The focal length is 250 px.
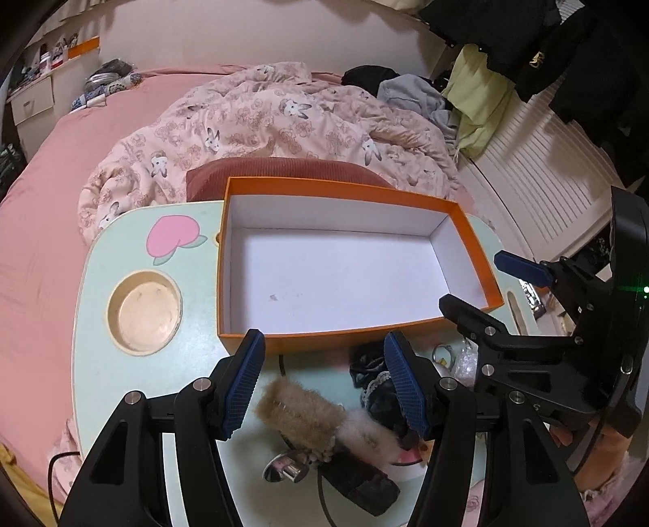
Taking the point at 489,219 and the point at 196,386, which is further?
the point at 489,219

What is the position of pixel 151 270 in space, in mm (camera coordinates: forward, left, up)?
(189, 157, 1)

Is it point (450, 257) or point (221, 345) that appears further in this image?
point (450, 257)

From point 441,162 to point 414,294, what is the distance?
0.79 m

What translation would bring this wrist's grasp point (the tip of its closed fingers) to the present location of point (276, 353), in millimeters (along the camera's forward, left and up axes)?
(46, 35, -27)

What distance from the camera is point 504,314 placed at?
0.921 ft

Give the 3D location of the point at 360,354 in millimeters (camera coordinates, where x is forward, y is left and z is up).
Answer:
(186, -30, -65)

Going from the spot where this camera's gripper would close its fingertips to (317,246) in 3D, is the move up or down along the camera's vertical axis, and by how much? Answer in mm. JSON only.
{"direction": "up", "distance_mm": 59}

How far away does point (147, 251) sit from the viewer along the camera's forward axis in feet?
0.65

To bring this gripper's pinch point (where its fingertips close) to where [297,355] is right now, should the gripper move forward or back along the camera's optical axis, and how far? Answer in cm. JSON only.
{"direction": "forward", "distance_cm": 5.9}

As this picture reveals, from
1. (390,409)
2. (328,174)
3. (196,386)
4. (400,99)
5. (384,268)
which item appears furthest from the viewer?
(400,99)

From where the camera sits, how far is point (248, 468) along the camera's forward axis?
133mm

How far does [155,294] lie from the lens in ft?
0.61

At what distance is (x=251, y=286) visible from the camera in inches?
8.08

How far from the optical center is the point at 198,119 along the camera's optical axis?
0.48 m

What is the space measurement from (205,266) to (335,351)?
5.42 inches

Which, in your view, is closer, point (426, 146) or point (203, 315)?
point (203, 315)

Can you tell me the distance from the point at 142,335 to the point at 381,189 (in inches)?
9.75

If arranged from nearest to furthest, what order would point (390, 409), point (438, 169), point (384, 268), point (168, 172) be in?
point (390, 409) → point (384, 268) → point (168, 172) → point (438, 169)

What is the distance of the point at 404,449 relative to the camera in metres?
0.16

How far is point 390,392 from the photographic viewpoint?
5.99 inches

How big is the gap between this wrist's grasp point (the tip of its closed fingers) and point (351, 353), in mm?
82

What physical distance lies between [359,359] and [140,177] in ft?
1.52

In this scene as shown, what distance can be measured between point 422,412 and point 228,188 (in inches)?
7.43

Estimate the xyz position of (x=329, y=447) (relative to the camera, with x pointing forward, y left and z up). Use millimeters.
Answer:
(130, -4, -112)

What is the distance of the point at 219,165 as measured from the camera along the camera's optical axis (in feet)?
0.95

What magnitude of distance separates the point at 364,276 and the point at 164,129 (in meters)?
0.58
